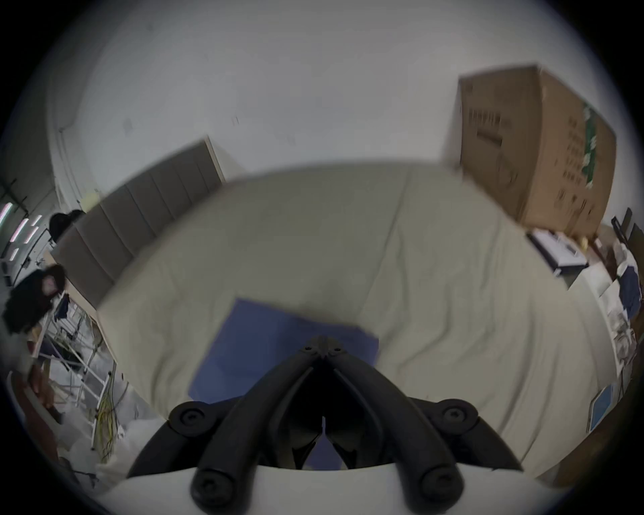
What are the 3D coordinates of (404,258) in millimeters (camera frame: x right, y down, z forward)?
(153, 1, 331)

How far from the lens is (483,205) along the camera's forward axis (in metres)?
0.408

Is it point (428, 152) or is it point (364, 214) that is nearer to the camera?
point (364, 214)

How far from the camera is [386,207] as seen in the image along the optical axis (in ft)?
1.524

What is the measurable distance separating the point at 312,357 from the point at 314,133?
1087mm

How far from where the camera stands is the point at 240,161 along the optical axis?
1.100 metres

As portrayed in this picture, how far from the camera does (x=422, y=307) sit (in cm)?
25.5

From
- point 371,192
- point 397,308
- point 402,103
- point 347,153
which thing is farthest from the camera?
point 347,153

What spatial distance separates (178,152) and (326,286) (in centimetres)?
117.2

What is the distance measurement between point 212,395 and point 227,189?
99.7cm

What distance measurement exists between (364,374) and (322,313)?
223mm

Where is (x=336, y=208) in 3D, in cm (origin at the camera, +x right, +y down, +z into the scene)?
(4.1, -13.5, 50.5)

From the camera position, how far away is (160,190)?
73.2cm

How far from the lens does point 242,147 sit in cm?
102.2

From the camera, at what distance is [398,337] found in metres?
0.232

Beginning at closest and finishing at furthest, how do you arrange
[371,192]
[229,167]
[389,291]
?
1. [389,291]
2. [371,192]
3. [229,167]

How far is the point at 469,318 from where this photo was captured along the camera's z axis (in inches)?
8.69

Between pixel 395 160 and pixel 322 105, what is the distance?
0.473m

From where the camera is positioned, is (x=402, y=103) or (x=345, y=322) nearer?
(x=345, y=322)

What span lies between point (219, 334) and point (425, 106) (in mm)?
1160

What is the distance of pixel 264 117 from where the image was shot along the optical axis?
2.834ft

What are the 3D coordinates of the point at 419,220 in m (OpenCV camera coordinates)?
(0.228, -0.087, 0.402)

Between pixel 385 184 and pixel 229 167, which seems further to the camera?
pixel 229 167
